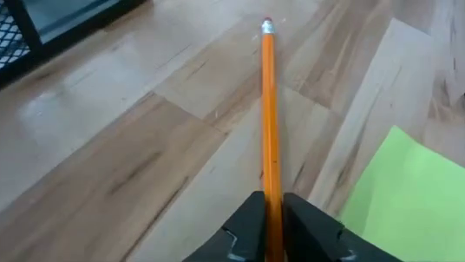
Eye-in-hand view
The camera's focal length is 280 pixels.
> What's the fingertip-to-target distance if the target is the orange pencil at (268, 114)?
1.4 in
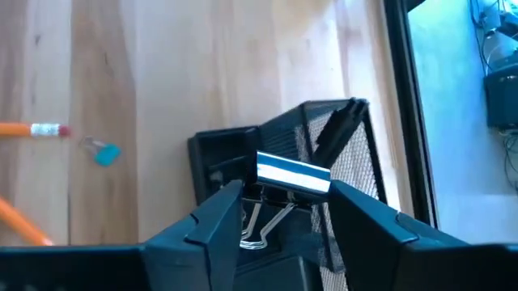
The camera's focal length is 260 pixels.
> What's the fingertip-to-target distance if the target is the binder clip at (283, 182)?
0.7 in
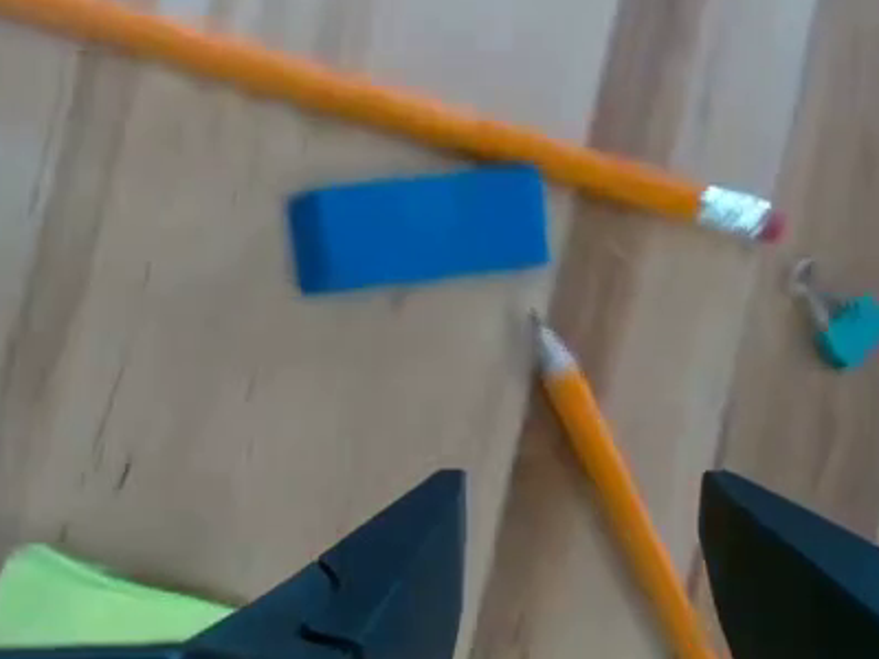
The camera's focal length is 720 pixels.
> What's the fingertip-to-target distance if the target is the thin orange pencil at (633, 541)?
1.8 in
